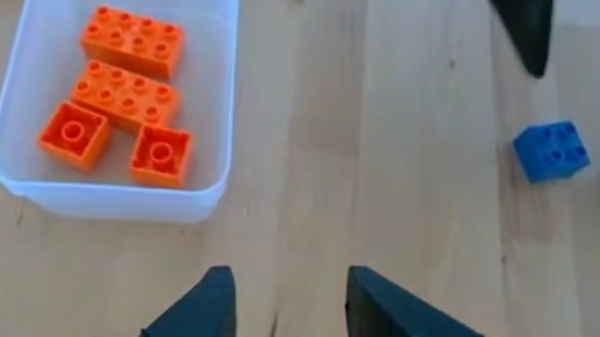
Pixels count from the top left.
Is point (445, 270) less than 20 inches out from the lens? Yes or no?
yes

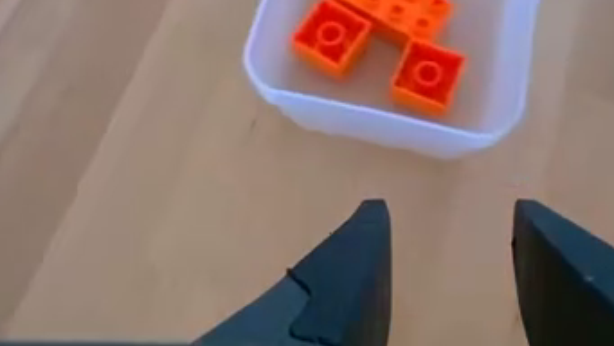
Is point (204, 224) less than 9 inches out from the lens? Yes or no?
no

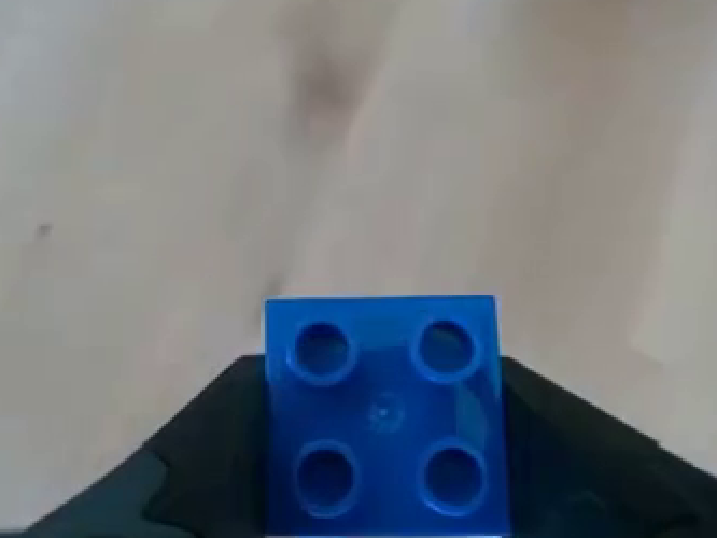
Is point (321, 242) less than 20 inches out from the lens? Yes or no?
yes

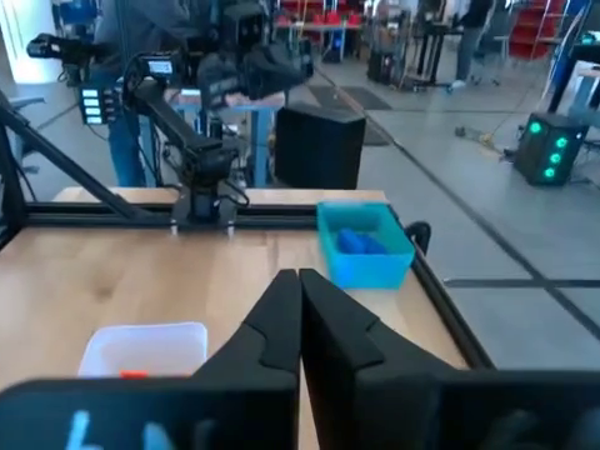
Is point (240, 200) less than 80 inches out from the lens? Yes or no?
yes

